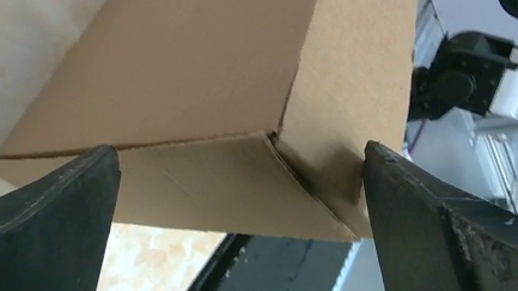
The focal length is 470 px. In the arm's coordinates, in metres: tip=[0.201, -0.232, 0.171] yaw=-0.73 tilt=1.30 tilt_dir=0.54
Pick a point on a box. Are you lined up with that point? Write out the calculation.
Box: pixel (242, 23)
Going straight down, the gripper lands at: (238, 155)
Gap right in the picture ≈ 0.008 m
Gap up in the picture ≈ 0.051 m
Picture right, in the arm's axes = (cos(yaw), sin(yaw)) = (cos(-0.73), sin(-0.73)) = (0.745, -0.667)
Picture up, in the arm's axes = (-sin(yaw), cos(yaw)) = (0.667, 0.745)
Move = gap right × picture right + gap up × picture up = 0.008 × (0.745, -0.667) + 0.051 × (0.667, 0.745) = (0.040, 0.033) m
Target = tip + move = (0.201, -0.232) + (0.040, 0.033) = (0.241, -0.199) m
Length of the move = √(0.040² + 0.033²) = 0.052 m
Lined up (within 0.02 m)? 0.052 ≥ 0.02, so no
